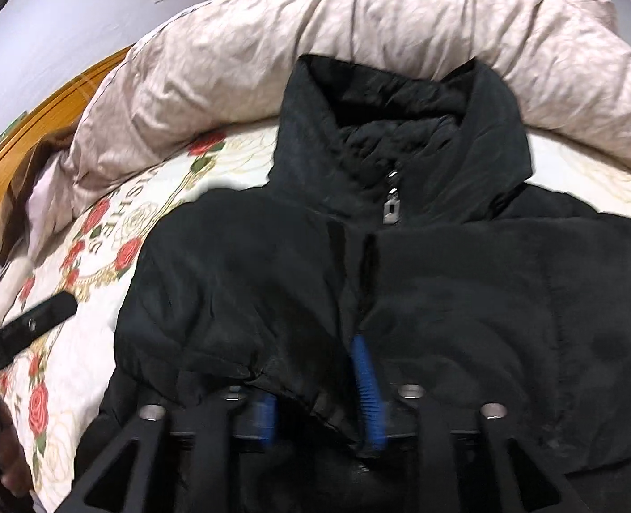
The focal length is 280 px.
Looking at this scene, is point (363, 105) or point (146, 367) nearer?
point (146, 367)

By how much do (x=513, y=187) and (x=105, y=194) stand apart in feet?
2.601

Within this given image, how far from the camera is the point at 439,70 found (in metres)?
0.318

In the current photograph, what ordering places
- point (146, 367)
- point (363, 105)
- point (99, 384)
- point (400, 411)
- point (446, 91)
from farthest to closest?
point (363, 105) → point (446, 91) → point (99, 384) → point (146, 367) → point (400, 411)

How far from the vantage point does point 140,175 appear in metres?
0.528

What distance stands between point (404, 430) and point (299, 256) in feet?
0.418

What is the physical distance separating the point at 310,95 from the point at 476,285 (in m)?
0.268

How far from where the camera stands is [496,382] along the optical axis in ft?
0.342

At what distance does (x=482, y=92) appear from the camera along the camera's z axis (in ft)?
0.657

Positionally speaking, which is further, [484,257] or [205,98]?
[205,98]

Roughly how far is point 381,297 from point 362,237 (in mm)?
47

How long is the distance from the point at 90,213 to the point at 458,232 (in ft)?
2.485

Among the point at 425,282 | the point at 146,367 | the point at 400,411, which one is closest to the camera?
the point at 400,411

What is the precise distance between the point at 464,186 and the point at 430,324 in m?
0.125

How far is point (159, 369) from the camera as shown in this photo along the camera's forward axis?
163 mm

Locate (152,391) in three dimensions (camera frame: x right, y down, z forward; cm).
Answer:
(-12.7, 10.3, 16.7)

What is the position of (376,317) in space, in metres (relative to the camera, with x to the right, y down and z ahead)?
(0.032, 0.032, 0.141)

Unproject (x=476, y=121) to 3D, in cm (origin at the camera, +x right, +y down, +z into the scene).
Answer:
(14.7, -12.7, 20.1)

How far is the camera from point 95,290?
0.324 meters

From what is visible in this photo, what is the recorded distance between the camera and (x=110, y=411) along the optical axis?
15.5 cm

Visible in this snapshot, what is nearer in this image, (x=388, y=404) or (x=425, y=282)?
(x=388, y=404)

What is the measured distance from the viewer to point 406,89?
324 mm

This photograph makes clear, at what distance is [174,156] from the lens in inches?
20.68
